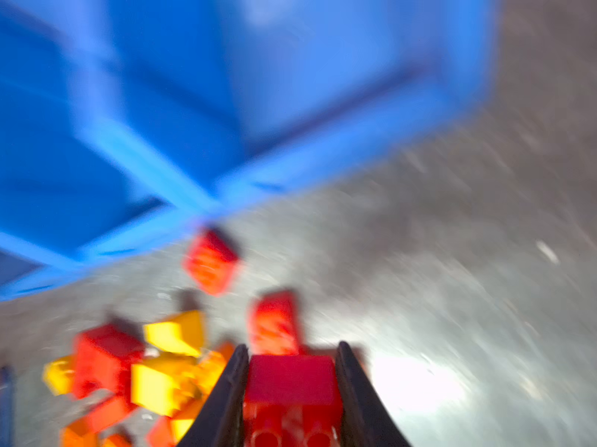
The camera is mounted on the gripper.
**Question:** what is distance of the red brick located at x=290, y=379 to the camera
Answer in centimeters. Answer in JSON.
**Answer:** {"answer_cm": 8.3}

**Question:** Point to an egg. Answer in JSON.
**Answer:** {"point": null}

